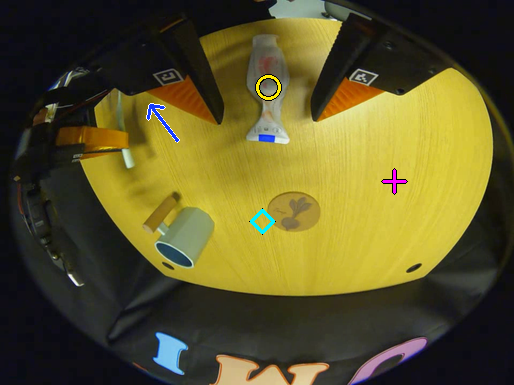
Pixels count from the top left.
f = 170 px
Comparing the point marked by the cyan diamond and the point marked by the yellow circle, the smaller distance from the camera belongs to the point marked by the yellow circle.
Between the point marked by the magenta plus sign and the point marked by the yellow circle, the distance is 229 mm.
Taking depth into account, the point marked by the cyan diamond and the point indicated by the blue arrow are 301 mm apart.
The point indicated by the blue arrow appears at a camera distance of 204 mm.
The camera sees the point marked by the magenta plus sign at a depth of 198 mm.
